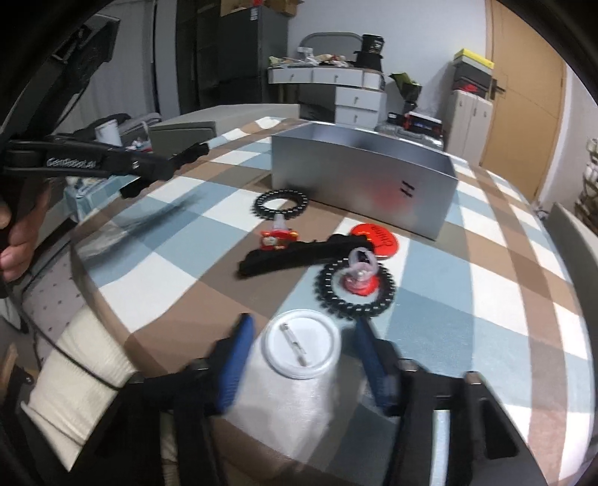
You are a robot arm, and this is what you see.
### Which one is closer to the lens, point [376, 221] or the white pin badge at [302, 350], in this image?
The white pin badge at [302, 350]

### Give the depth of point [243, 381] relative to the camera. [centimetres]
~10.2 centimetres

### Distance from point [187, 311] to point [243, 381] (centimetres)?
~5.9 centimetres

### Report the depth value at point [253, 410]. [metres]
~0.091 metres

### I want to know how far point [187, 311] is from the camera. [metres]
~0.131 metres

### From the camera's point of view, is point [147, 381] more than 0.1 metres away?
No

